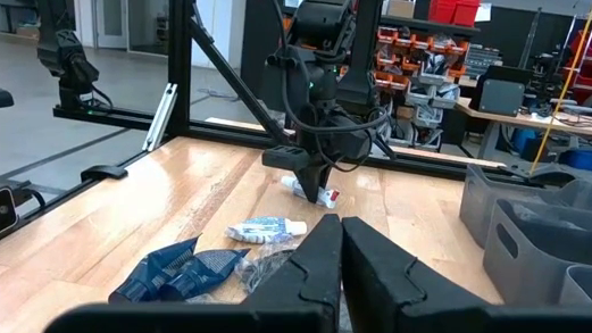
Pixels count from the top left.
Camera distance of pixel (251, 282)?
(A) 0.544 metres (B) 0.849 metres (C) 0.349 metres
C
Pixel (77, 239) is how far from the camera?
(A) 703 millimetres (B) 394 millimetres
B
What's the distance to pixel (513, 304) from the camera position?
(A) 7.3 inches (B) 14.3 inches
B
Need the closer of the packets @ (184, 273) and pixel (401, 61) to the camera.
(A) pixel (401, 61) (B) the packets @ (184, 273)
B
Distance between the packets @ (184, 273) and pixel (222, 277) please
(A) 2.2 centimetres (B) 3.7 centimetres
B
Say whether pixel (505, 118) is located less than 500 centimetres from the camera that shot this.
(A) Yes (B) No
A
